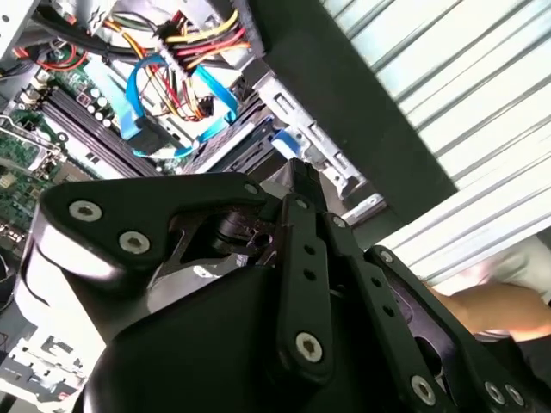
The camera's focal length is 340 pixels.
> Can you tell if point (42, 356) is closer to the camera than point (354, 211)? Write 1 for yes and 0 for no.
0
> I need to know if point (536, 42) is closer than 5 in to the camera. Write 1 for yes and 0 for no.
0
> Could you work out the distance between point (354, 211) and point (42, 356) in inches? Tell me briefly.
Looks like 15.9 in.
> In three-dimensional space, how far apart are point (536, 42) and point (170, 30) in inches? Tell me briefly.
Straight line: 13.3 in.
> For this image, determine the depth of point (479, 366). [inches] Tell me briefly.
Close to 3.4 in.
> What is the direct line distance between point (195, 50) and point (479, 366) in inches? Tell me briefly.
Straight line: 6.5 in.
